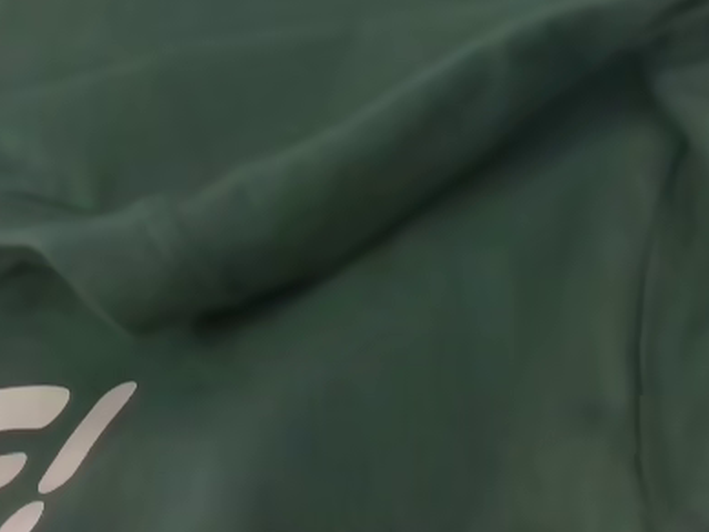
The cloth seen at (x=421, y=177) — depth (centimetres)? Roughly 27.9 centimetres.
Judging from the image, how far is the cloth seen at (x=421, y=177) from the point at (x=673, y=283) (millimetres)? 67 millimetres or so.
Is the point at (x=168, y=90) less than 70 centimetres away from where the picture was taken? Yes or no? yes
